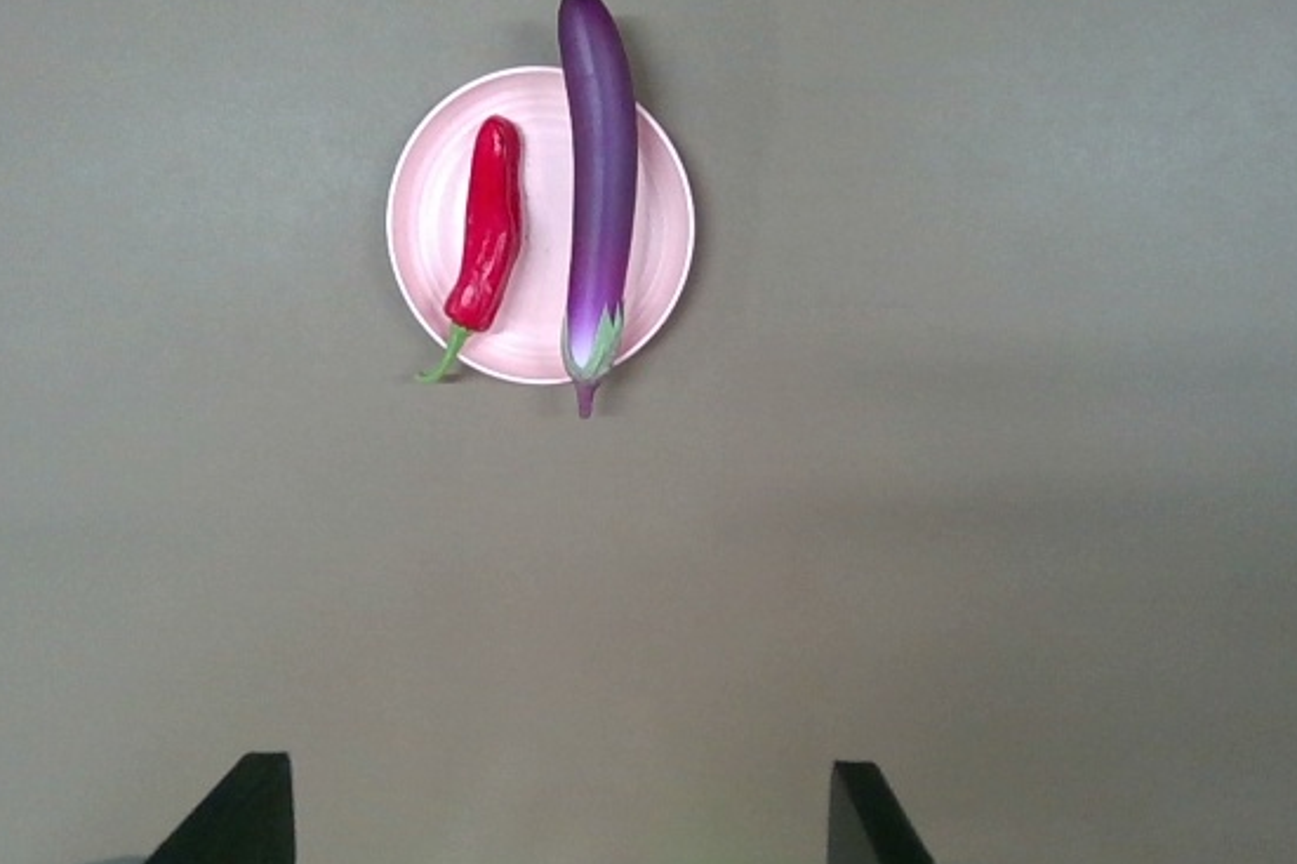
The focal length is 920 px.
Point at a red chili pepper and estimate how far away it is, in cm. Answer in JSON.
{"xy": [495, 198], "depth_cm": 56.8}
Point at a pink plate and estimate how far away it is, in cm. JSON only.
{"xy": [427, 201], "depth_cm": 60.0}
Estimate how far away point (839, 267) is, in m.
0.608
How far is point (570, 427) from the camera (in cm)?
64.1
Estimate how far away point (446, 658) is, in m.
0.687
